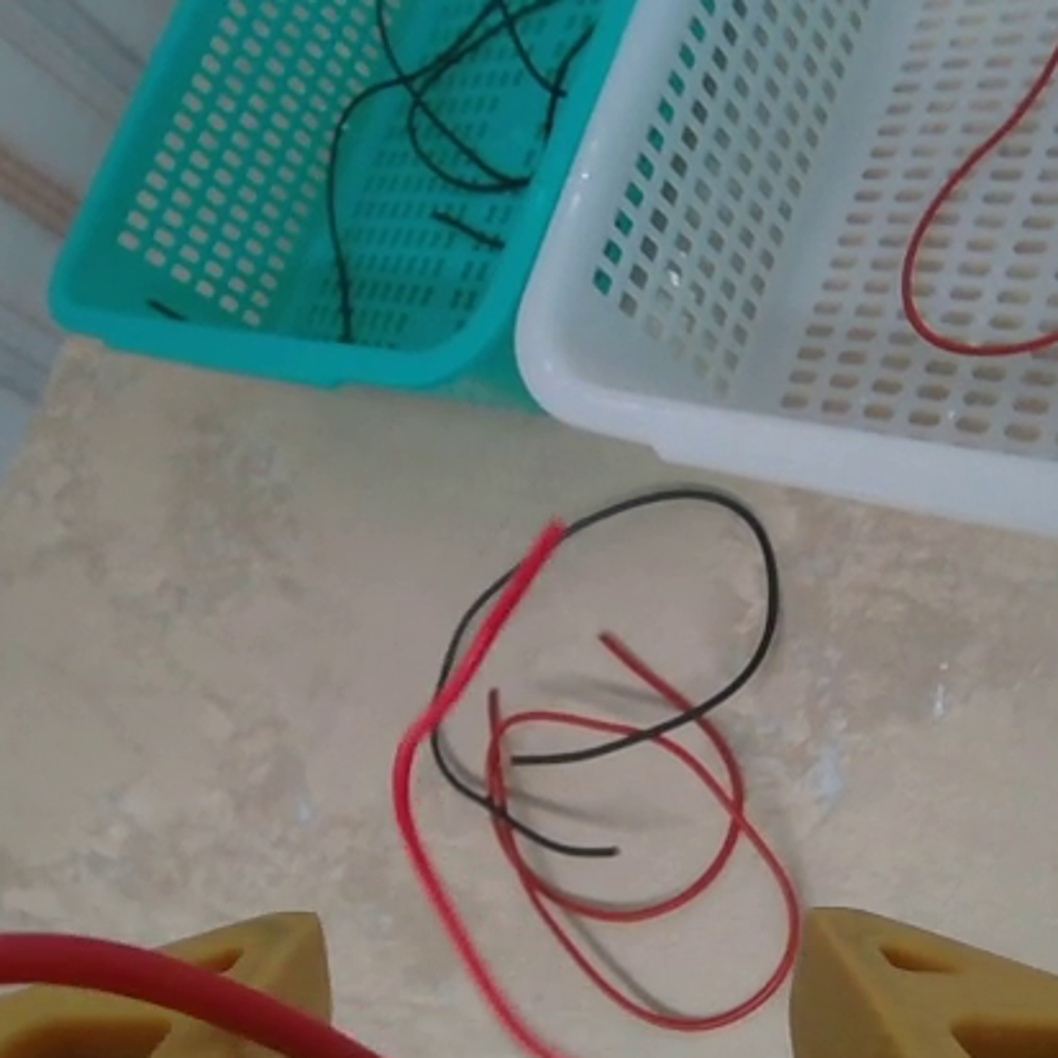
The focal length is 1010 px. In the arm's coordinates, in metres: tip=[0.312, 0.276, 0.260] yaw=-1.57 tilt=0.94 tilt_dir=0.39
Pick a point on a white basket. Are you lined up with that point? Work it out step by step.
White basket: pixel (710, 311)
Spot straight below the gripper: (946, 982)
Error right in the image ≈ -0.044 m
Error up in the image ≈ 0.220 m
Image right, in the arm's axes = (cos(yaw), sin(yaw)) = (cos(-1.57), sin(-1.57)) = (0.001, -1.000)
Image up, in the arm's axes = (-sin(yaw), cos(yaw)) = (1.000, 0.001)
Move = error right × image right + error up × image up = -0.044 × (0.001, -1.000) + 0.220 × (1.000, 0.001) = (0.220, 0.044) m
Goal = tip + move = (0.312, 0.276) + (0.220, 0.044) = (0.532, 0.320) m
Length of the move = √(0.220² + 0.044²) = 0.224 m
Lined up (within 0.02 m)? 0.224 ≥ 0.02, so no
